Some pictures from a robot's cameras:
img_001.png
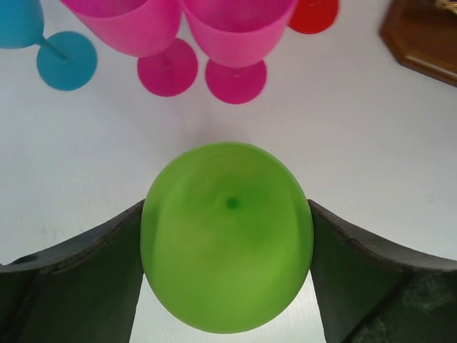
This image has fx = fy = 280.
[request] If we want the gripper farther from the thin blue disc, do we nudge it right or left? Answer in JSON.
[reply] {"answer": "right"}
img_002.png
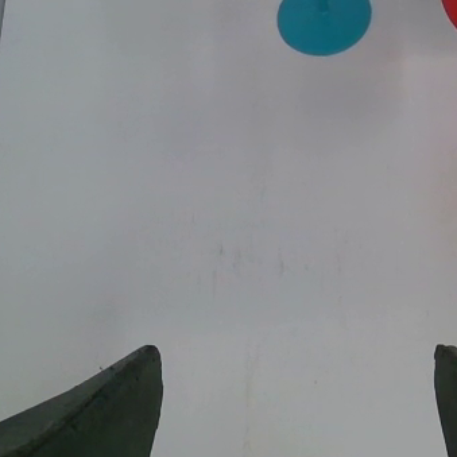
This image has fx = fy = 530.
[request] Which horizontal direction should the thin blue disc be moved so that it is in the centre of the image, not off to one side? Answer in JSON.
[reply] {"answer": "left"}
